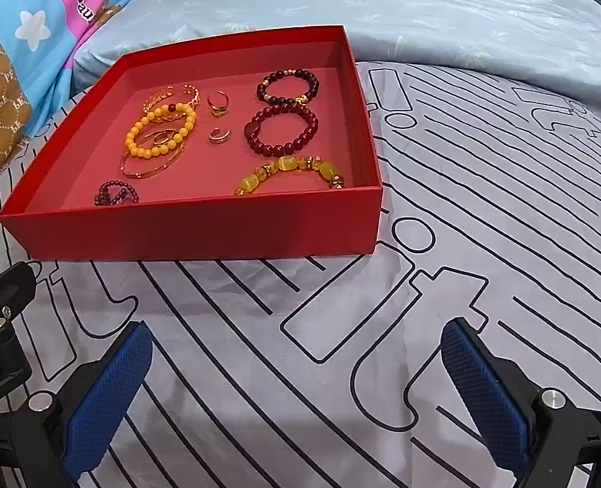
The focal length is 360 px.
Pixel [361, 281] is how far from the camera?
=> 18.5 centimeters
Estimate depth: pixel [169, 451].
=> 13.9 centimeters
Can you tell how far pixel [390, 374] is from the camera?
=> 15.5 centimeters
whether pixel [129, 460] is farther from the viewer than pixel [581, 283]
Return a boolean.
=> false
How far does the camera sit from pixel [390, 183]?
=> 22.7 centimeters
